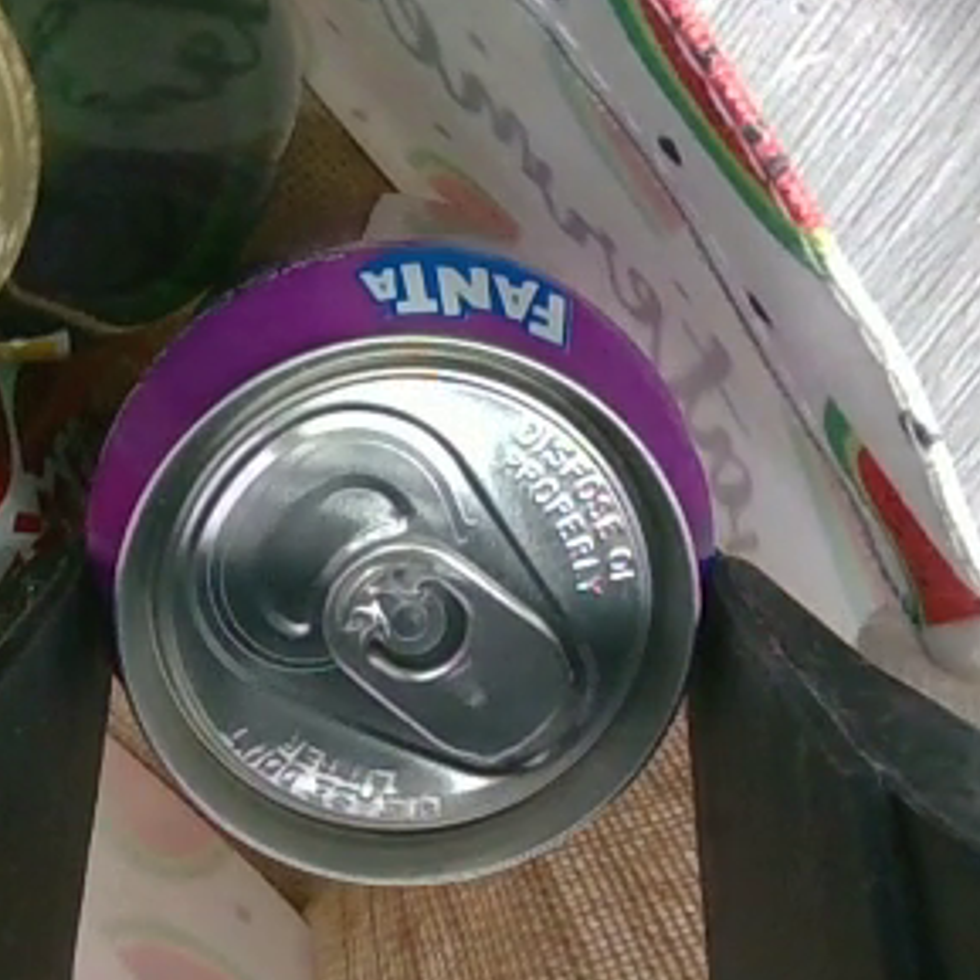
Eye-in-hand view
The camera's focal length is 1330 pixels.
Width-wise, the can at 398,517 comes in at 2.2 inches.
